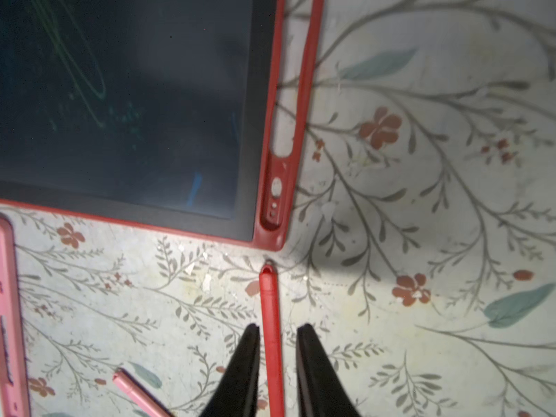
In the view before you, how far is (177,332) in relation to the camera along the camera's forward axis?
13.9 cm

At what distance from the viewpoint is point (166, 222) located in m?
0.114

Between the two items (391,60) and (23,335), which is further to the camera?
(23,335)

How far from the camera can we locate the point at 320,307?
0.124 m

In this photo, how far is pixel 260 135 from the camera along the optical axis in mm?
98

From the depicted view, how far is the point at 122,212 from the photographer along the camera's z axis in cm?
11.5

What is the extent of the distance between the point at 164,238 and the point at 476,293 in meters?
0.157

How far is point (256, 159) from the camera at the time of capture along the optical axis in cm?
10.2

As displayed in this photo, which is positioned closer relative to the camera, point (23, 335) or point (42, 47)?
point (42, 47)

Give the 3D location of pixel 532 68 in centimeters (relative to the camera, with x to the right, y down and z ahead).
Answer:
(9.4, -4.8, 8.4)

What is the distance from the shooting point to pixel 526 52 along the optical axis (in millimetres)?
83

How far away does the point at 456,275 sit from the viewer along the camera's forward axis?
0.111 metres

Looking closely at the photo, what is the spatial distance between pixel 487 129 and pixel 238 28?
0.343 ft

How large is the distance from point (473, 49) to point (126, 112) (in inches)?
5.52

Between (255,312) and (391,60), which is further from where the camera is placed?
(255,312)

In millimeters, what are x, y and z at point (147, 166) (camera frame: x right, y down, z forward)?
(-60, -18, 108)

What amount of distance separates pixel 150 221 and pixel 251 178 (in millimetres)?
54

